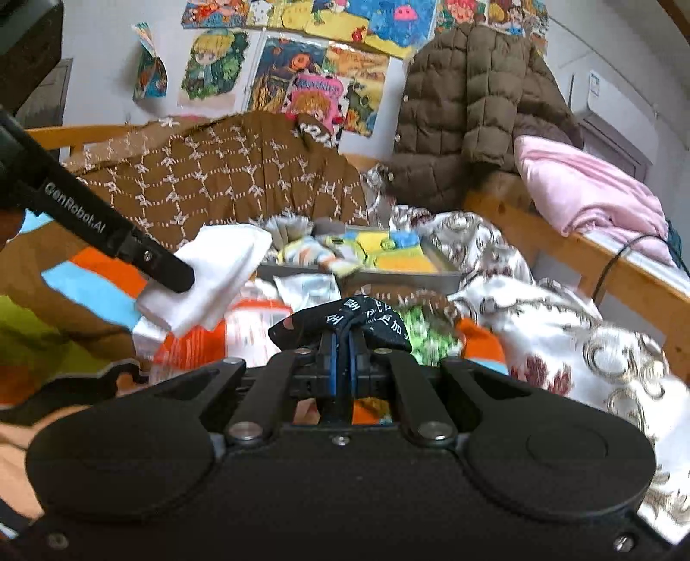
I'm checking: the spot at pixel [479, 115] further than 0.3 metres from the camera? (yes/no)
Yes

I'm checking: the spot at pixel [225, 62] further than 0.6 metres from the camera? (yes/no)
Yes

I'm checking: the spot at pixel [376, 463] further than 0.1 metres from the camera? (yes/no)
No

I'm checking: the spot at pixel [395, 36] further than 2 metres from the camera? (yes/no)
No

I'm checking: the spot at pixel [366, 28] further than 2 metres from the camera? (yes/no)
No

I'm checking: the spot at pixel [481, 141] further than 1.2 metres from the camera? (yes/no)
No

